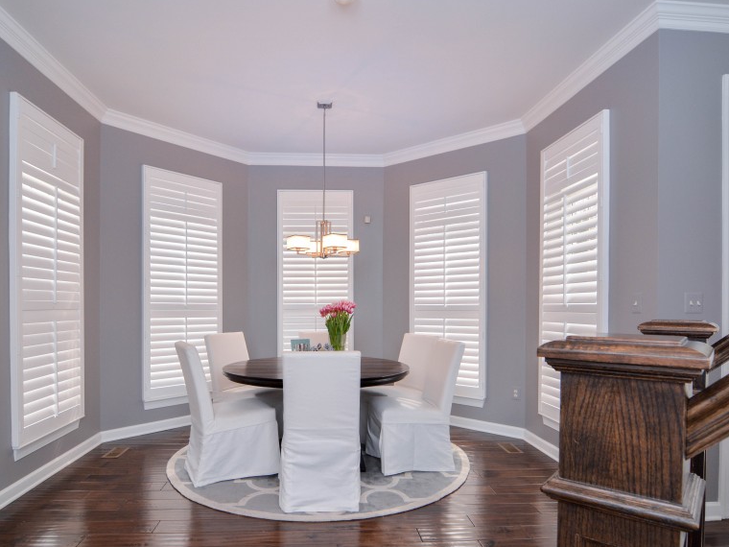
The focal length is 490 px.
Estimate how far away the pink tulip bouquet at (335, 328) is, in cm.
361.1
